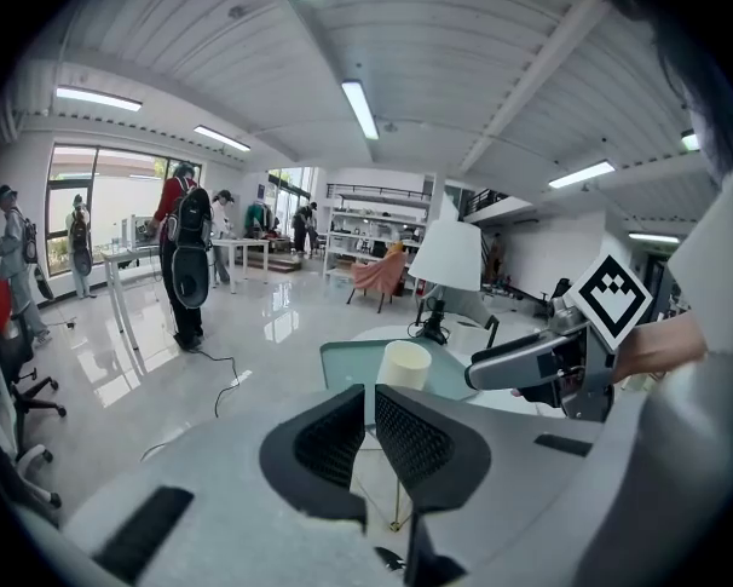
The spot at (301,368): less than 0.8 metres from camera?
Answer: nope
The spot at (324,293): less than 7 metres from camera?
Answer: yep
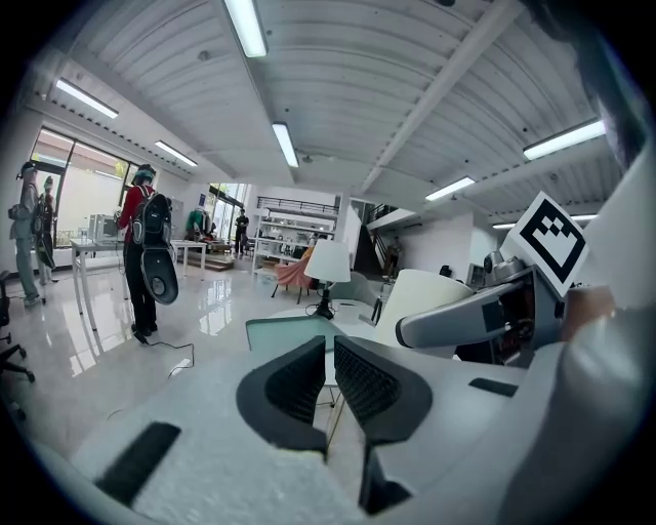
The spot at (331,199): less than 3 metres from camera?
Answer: nope
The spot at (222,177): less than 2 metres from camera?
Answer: nope
